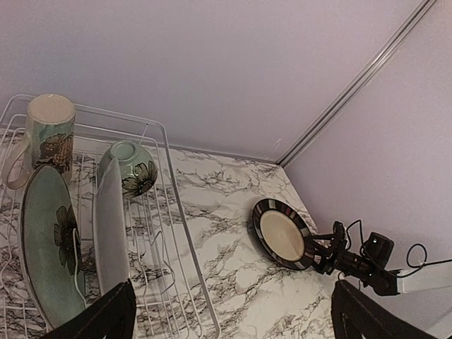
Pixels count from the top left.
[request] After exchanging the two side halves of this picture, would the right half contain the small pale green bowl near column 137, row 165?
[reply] Yes
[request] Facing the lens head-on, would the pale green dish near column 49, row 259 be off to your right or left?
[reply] Right
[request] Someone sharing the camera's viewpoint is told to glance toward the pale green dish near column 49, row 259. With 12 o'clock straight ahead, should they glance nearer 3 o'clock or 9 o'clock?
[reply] 9 o'clock
